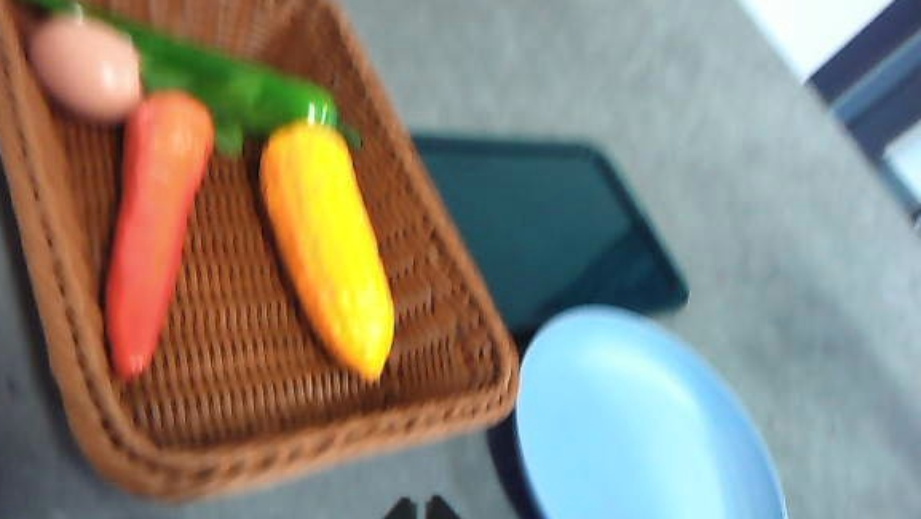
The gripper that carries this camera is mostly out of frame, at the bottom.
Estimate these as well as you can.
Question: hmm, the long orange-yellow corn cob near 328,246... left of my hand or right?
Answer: I'd say left.

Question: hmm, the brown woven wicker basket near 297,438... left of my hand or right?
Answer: I'd say left.

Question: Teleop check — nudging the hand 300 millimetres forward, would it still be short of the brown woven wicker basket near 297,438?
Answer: no

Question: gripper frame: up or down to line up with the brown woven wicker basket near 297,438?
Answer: It's down.

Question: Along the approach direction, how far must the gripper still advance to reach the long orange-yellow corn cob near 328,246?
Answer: 240 millimetres more.

